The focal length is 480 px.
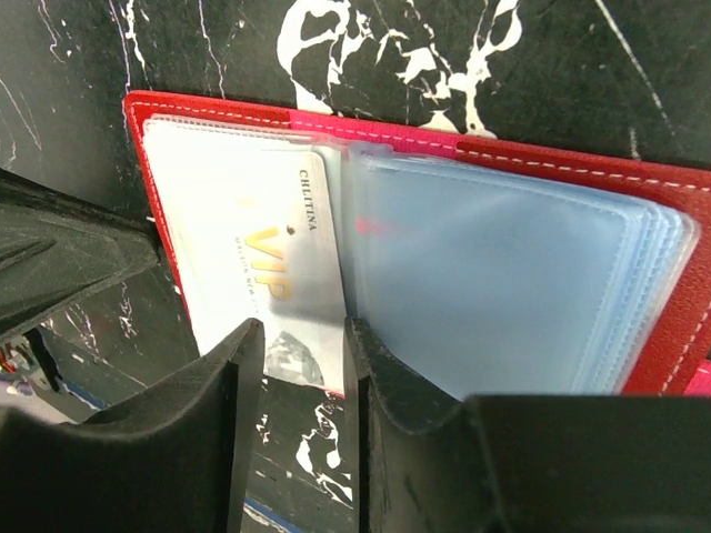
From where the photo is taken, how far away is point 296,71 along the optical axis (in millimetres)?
117

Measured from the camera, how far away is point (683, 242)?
3.79 inches

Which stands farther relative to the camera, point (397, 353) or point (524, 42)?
point (397, 353)

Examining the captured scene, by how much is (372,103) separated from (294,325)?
7.8 centimetres

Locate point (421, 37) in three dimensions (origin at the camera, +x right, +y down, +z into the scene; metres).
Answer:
(0.013, -0.047, 0.100)

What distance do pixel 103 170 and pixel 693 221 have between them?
181mm

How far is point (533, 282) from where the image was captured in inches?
4.44

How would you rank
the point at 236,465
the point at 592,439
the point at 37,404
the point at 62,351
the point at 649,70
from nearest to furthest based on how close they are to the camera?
the point at 592,439, the point at 649,70, the point at 236,465, the point at 62,351, the point at 37,404

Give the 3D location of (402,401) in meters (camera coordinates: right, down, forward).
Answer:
(0.008, 0.023, 0.081)

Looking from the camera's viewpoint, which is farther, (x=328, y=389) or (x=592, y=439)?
(x=328, y=389)

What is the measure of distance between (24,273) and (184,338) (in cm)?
7.5

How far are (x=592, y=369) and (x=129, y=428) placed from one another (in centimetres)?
10.3

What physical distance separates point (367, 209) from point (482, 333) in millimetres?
44

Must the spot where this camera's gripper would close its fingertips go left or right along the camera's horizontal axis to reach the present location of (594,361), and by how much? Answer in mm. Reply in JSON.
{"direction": "right", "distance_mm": 73}

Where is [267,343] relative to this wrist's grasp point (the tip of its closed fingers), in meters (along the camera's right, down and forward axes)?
(-0.015, 0.009, 0.023)

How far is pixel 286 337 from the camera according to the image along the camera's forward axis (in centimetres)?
16.5

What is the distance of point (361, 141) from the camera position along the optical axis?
118 millimetres

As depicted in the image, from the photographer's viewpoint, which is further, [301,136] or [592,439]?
[301,136]

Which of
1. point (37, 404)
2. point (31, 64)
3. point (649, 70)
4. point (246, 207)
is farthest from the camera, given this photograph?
point (37, 404)

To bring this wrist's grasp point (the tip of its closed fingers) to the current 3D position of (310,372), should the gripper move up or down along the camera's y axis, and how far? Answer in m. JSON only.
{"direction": "down", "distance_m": 0.019}

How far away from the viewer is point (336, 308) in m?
0.15

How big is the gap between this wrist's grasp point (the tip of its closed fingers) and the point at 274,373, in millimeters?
41

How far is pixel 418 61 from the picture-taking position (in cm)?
10.3

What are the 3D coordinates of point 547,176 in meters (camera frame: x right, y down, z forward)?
(0.040, -0.019, 0.103)

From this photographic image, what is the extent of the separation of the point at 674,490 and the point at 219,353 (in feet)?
0.30

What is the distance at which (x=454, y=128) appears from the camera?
0.352 feet

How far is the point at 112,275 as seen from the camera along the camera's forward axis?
0.17 metres
